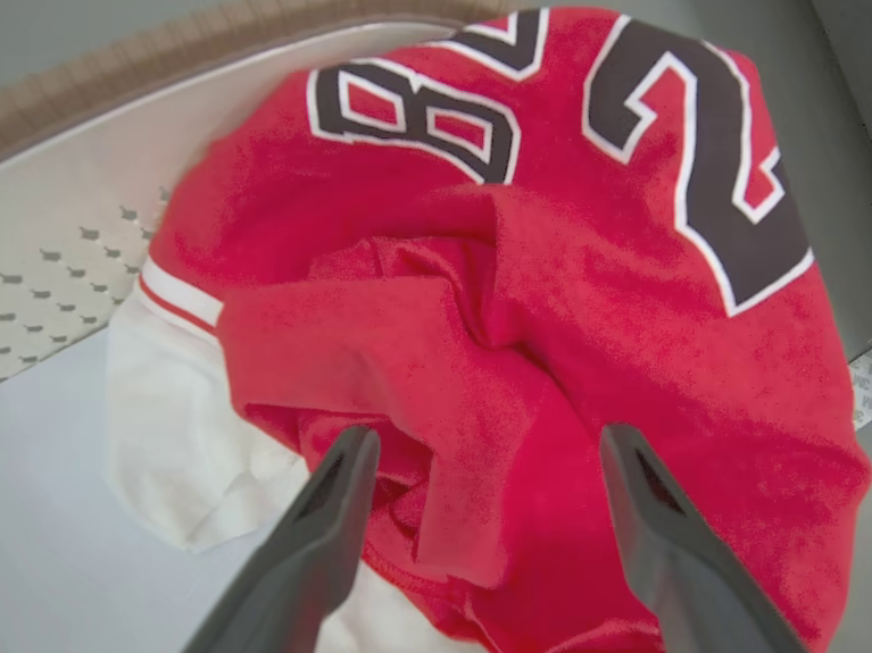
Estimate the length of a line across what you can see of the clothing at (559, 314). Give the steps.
Physical size ≈ 20.2 cm
Edge pixels: (346, 64), (832, 633)
Size in the image = √((832 - 346)² + (633 - 64)²) = 748 px
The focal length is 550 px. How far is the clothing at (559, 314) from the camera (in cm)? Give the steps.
Distance from the camera = focal length × physical size / size in the image = 550 × 20.2 / 748 = 14.9 cm
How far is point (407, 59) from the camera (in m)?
0.138
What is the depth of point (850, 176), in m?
0.361
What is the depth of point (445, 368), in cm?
13.9
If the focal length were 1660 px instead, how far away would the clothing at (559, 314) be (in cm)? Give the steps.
Distance from the camera = focal length × physical size / size in the image = 1660 × 20.2 / 748 = 44.8 cm
